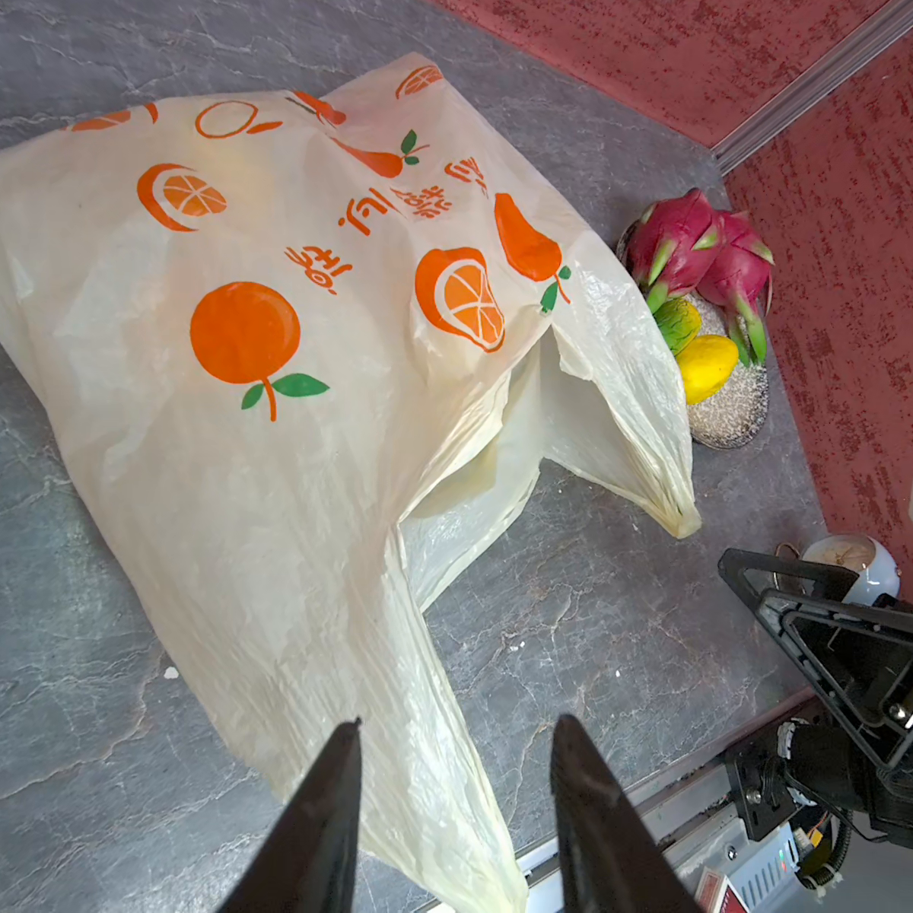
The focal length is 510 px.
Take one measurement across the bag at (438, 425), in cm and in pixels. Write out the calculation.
Actual size ≈ 32.3 cm
Edge pixels: (138, 594), (647, 309)
Apparent size = √((647 − 138)² + (594 − 309)²) = 583 px
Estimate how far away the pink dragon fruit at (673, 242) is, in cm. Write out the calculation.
Actual size ≈ 8.9 cm
Edge pixels: (651, 206), (698, 282)
Apparent size = √((698 − 651)² + (282 − 206)²) = 89 px
Depth = focal length × actual size / apparent size = 510 × 8.9 / 89 = 51.0 cm
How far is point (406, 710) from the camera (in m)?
0.175
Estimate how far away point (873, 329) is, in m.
0.702
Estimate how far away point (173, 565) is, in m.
0.198
